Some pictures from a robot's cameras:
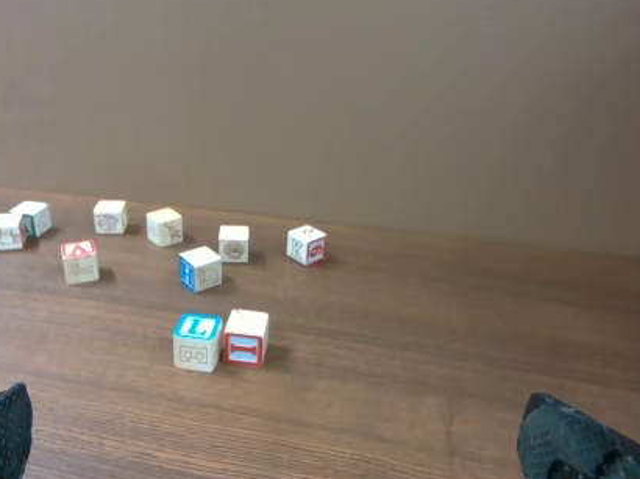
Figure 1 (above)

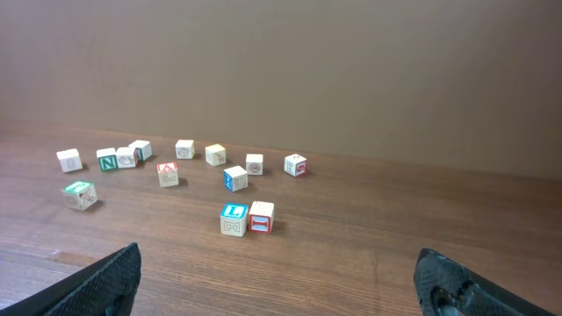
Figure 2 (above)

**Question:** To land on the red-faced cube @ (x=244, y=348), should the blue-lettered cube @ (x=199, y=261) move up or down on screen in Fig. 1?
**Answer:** down

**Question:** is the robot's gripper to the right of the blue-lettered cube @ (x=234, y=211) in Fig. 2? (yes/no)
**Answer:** yes

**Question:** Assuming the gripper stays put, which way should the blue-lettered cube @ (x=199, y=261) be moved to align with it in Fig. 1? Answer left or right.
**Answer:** right

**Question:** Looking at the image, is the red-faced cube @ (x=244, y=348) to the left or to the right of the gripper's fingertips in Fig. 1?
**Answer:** left

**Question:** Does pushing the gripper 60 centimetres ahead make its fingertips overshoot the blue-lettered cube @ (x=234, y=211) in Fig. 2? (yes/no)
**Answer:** yes

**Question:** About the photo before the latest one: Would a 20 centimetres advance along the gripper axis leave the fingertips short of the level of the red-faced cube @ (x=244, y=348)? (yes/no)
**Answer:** yes

